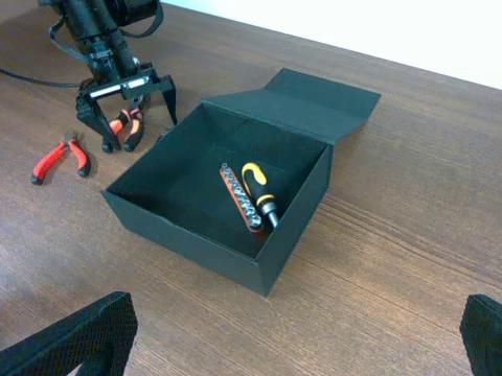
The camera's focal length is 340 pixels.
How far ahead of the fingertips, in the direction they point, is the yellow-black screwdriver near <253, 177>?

340 millimeters from the fingertips.

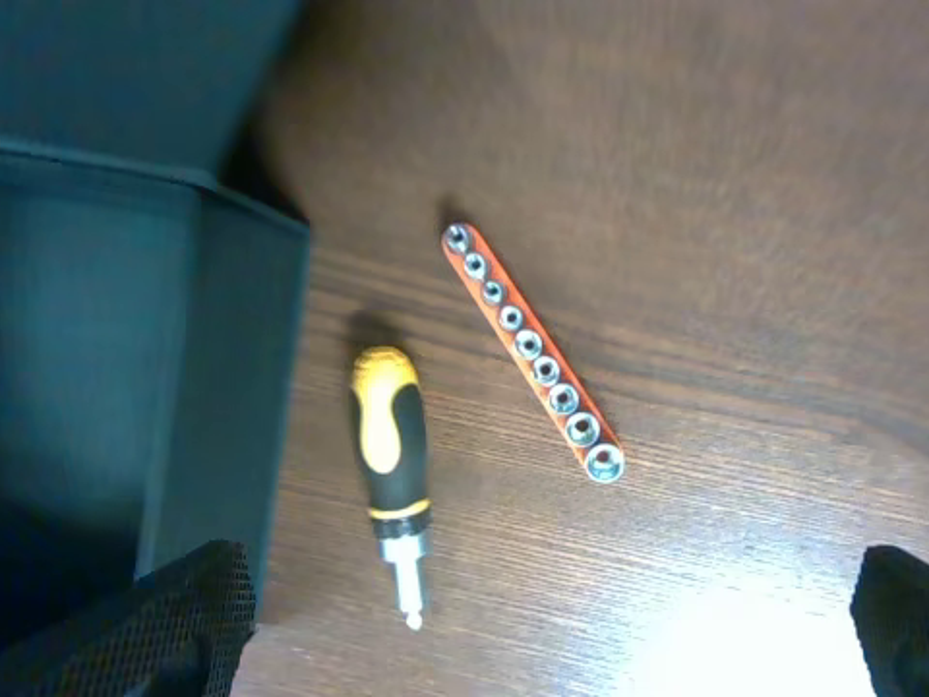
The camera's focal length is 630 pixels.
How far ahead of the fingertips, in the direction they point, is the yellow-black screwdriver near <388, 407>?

138 millimeters from the fingertips.

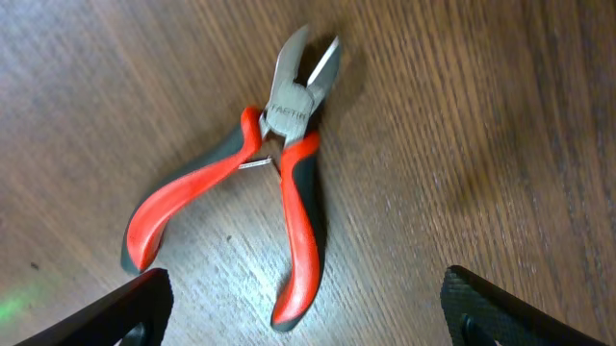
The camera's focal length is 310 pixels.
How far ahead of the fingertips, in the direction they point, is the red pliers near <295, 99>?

17 millimeters from the fingertips.

